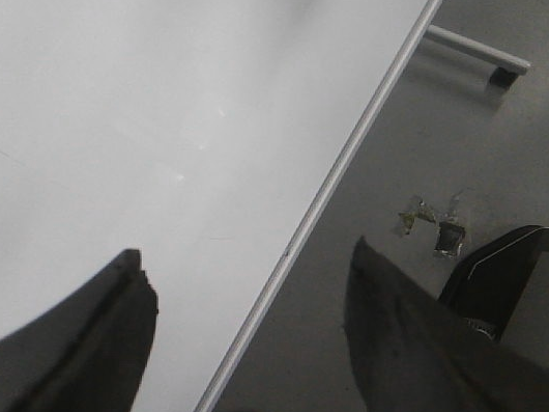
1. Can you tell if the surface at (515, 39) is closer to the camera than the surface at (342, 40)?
No
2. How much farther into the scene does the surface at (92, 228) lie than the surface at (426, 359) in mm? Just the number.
234
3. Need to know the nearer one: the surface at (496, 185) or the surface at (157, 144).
surface at (157, 144)
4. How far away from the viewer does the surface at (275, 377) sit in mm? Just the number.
1101
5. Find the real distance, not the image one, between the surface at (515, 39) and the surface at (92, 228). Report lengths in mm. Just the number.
1195
